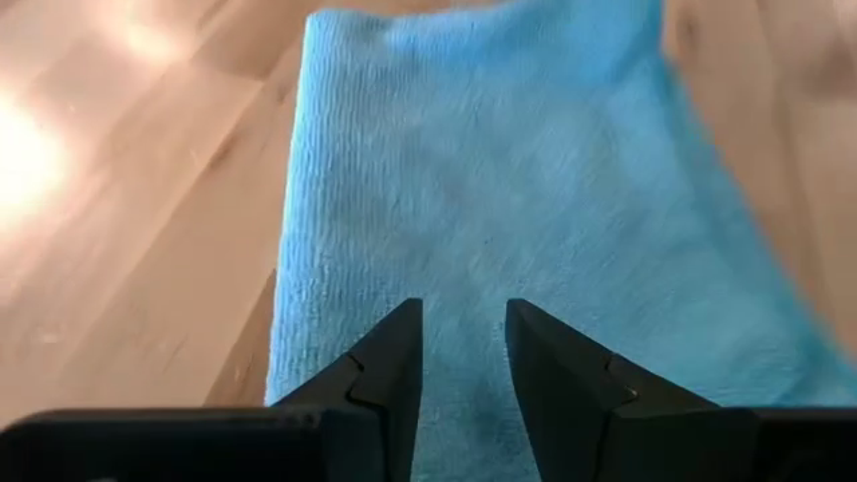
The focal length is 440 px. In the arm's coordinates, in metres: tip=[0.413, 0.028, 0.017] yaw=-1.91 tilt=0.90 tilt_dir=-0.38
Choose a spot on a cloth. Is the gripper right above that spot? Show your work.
Cloth: pixel (462, 351)
Where the gripper would land: (461, 350)
Gap right in the picture: about 0.000 m
Gap up in the picture: about 0.000 m
Picture right, in the arm's axes = (cos(yaw), sin(yaw)) = (cos(-1.91), sin(-1.91)) = (-0.333, -0.943)
Picture up, in the arm's axes = (-sin(yaw), cos(yaw)) = (0.943, -0.333)
Move = gap right * picture right + gap up * picture up = 0.000 * (-0.333, -0.943) + 0.000 * (0.943, -0.333) = (0.000, 0.000) m
Goal = tip + move = (0.413, 0.028) + (0.000, 0.000) = (0.413, 0.028) m
Length of the move = sqrt(0.000^2 + 0.000^2) = 0.000 m
Lined up (within 0.02 m)? 0.000 < 0.02, so yes
